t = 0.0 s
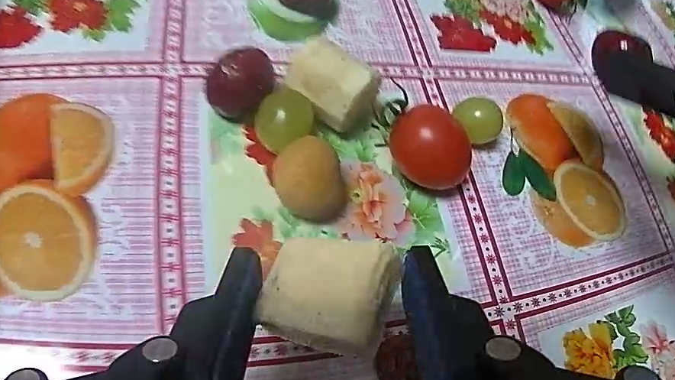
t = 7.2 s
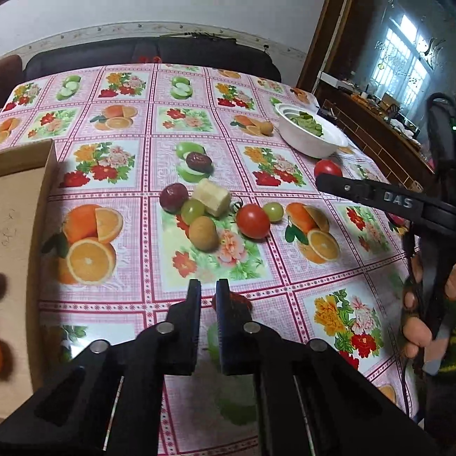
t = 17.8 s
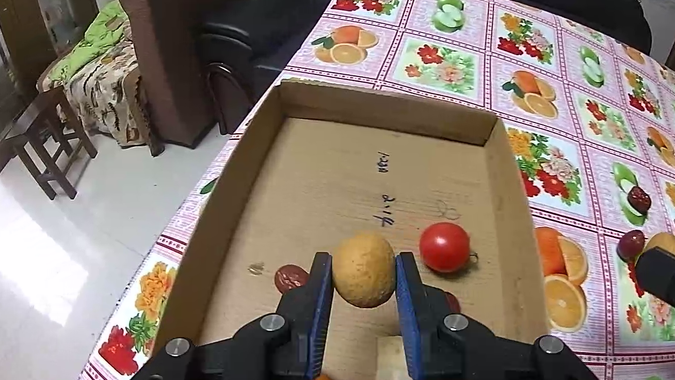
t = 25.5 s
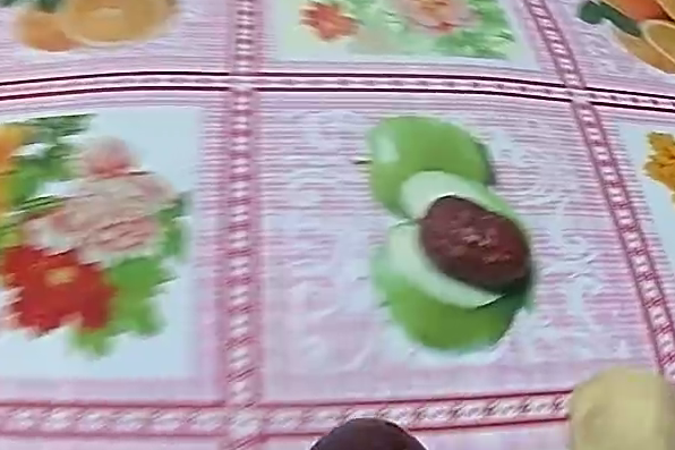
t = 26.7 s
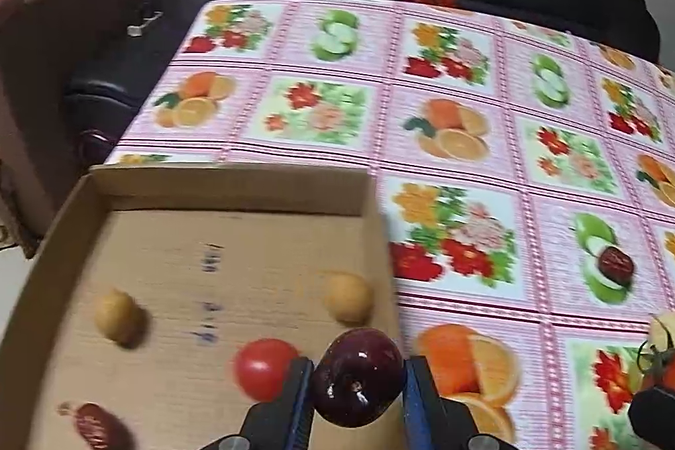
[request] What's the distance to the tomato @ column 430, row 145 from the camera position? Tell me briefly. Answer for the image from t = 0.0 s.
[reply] About 17.5 centimetres from the camera.
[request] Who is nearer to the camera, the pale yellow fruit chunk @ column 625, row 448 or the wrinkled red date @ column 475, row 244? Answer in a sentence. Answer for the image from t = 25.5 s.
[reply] The pale yellow fruit chunk is closer.
